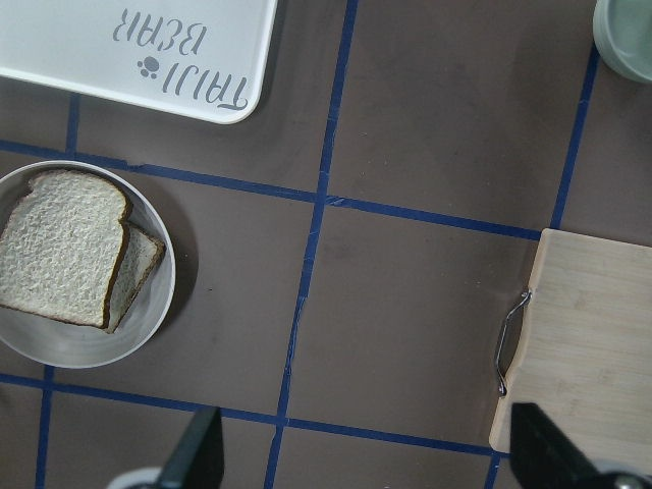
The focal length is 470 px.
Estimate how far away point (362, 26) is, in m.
0.446
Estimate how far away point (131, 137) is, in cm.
45.9
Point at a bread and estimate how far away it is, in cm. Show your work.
Position in the image: (64, 239)
Edge pixels: (46, 316), (79, 172)
Size in pixels = √((79 − 46)² + (316 − 172)²) = 148 px
Actual size ≈ 13.6 cm
Distance from the camera = focal length × actual size / size in pixels = 470 × 13.6 / 148 = 43.2 cm
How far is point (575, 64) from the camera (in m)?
0.455
